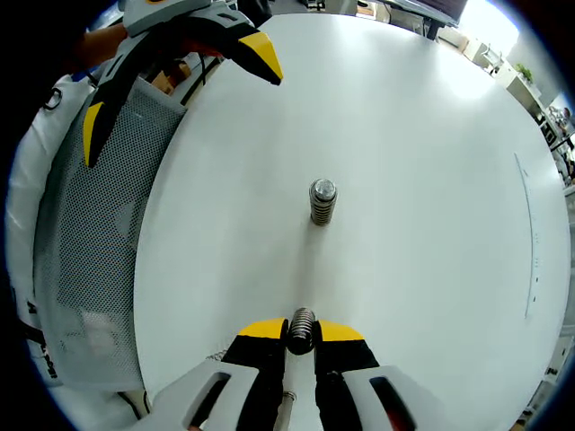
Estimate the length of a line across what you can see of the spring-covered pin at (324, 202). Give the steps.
Real size ≈ 1.4 cm
Endpoints: (310, 202), (335, 202)
Size in the image = 335 - 310 = 25 px
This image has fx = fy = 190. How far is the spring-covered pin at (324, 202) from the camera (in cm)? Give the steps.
Distance = focal length * real size / size in the image = 190 * 1.4 / 25 = 10.6 cm
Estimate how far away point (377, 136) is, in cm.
16.5
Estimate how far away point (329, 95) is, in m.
0.180
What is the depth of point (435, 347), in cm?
12.2
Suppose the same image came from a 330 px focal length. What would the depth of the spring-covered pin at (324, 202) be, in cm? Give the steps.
Distance = focal length * real size / size in the image = 330 * 1.4 / 25 = 18.5 cm
